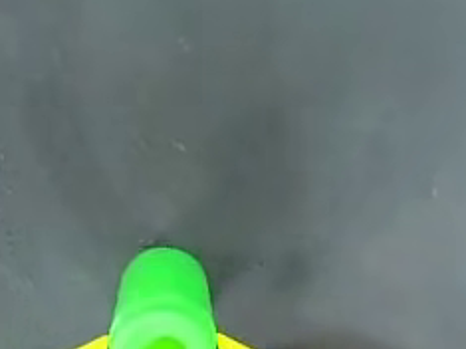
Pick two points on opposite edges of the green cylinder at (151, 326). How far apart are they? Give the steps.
Actual size ≈ 2.1 cm
Opposite edges: (112, 326), (215, 326)
Size in the image = 215 - 112 = 103 px
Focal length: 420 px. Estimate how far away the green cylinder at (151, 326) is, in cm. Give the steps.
Distance from the camera = focal length * actual size / size in the image = 420 * 2.1 / 103 = 8.6 cm
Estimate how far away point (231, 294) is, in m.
0.13
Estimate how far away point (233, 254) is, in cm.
13.3
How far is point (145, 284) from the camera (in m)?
0.10
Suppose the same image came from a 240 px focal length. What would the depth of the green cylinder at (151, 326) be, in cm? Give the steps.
Distance from the camera = focal length * actual size / size in the image = 240 * 2.1 / 103 = 4.9 cm
